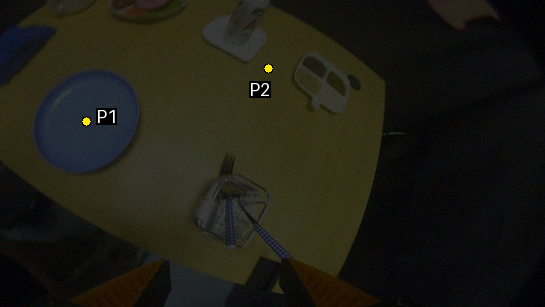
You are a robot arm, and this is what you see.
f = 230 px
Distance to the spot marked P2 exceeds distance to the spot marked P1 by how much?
190 mm
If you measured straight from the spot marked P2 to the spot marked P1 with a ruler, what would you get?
390 mm
